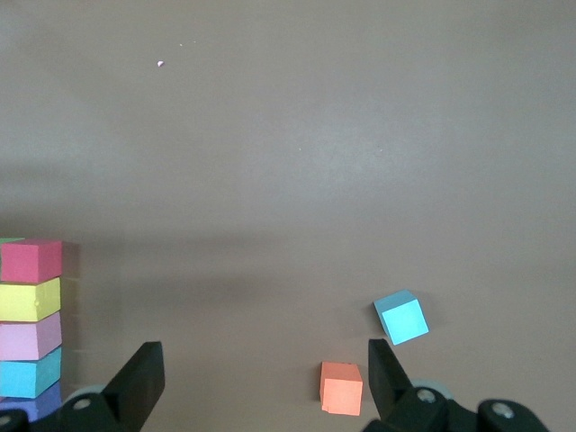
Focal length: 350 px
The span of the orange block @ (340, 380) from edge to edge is 66 mm.
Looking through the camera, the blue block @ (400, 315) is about 558 mm away.
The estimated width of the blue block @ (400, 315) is 66 mm.
